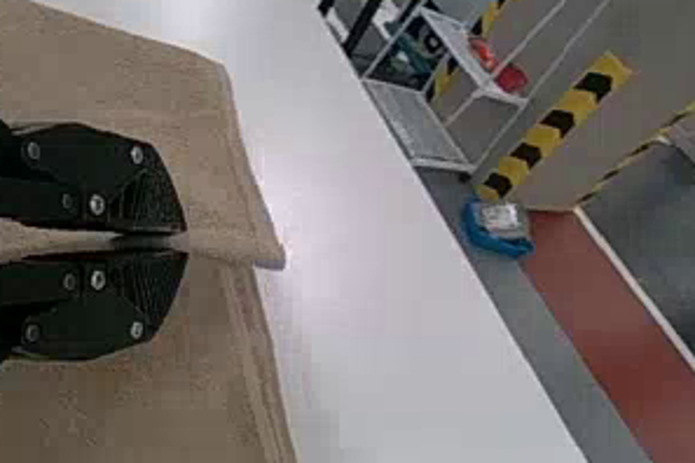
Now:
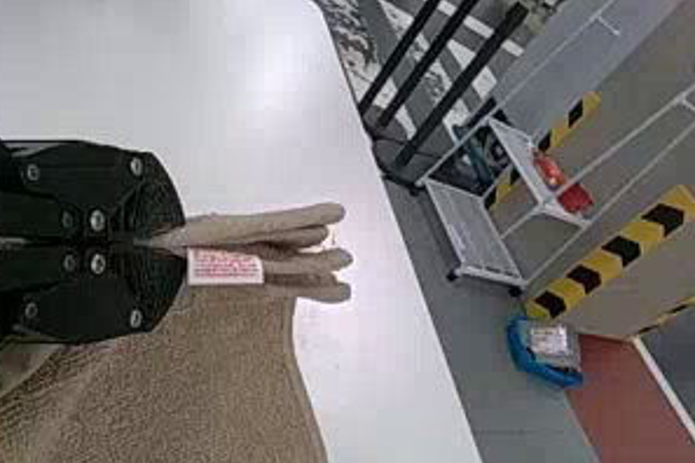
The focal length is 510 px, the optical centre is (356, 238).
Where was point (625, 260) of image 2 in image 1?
[562, 132]
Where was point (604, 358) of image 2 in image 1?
[551, 229]
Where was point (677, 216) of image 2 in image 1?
[605, 83]
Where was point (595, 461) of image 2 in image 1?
[550, 316]
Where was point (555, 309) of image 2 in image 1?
[503, 188]
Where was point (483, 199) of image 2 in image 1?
[423, 93]
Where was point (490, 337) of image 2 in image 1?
[446, 222]
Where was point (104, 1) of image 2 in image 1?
out of view
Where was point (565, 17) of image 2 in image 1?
out of view
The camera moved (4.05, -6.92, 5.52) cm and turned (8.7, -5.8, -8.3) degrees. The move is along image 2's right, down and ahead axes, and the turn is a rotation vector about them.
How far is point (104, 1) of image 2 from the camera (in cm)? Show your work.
In image 1: out of view, so can't triangulate
Depth ≈ 56.3 cm
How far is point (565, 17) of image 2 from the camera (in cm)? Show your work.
In image 1: out of view, so can't triangulate
Depth ≈ 240.8 cm
